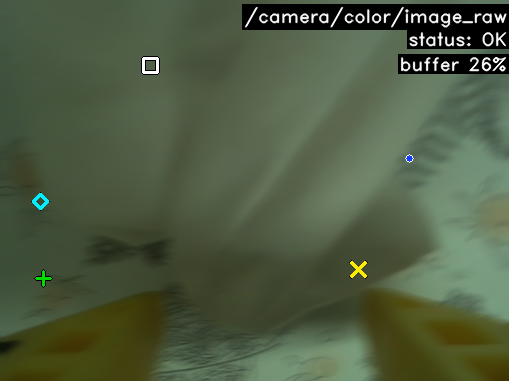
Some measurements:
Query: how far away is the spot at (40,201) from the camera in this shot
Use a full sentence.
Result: In this image, the depth of the spot at (40,201) is roughly 10.3cm.
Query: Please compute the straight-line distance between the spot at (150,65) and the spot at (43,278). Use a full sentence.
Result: As the crow flies, the spot at (150,65) to the spot at (43,278) is 8.2cm.
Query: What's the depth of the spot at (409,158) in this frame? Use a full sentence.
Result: The camera is separated from the spot at (409,158) by 9.7cm.
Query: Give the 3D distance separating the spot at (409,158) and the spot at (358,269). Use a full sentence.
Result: The estimated distance from the spot at (358,269) to the spot at (409,158) is 3.9cm.
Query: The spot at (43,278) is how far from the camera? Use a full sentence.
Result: Judging by eye, the spot at (43,278) is 10.8cm from the camera.
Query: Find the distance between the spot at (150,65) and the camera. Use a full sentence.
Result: The depth of the spot at (150,65) is 9.4cm.
